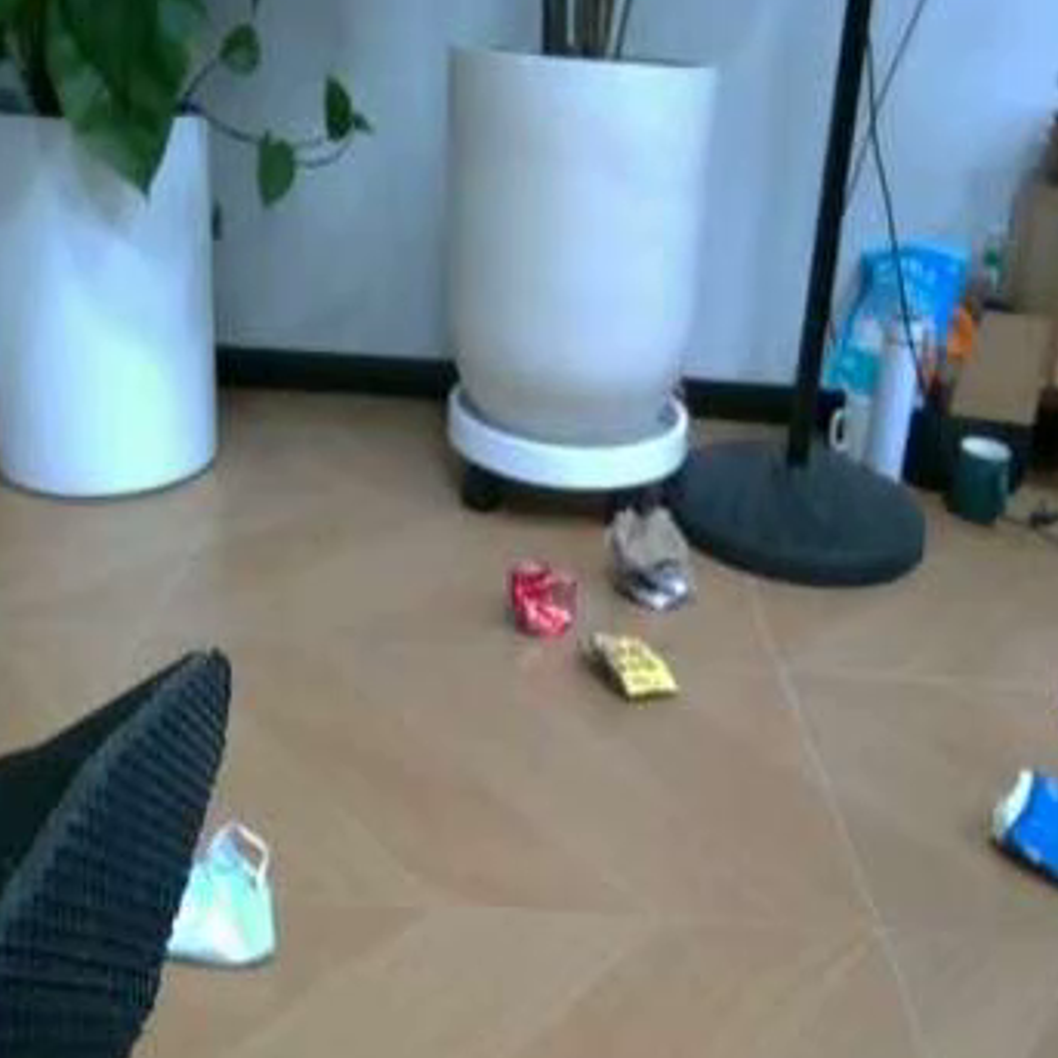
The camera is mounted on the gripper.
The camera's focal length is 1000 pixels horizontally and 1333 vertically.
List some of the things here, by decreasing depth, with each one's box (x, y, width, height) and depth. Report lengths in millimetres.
- blue and white packet: [824, 244, 145, 154]; 1814 mm
- dark green cup: [947, 435, 65, 89]; 1658 mm
- black round lamp base: [669, 441, 256, 145]; 1545 mm
- white plant pot: [447, 49, 269, 395]; 1367 mm
- silver crumpled wrapper: [608, 506, 86, 105]; 1355 mm
- red crumpled can: [509, 561, 68, 78]; 1287 mm
- yellow snack packet: [586, 632, 93, 68]; 1189 mm

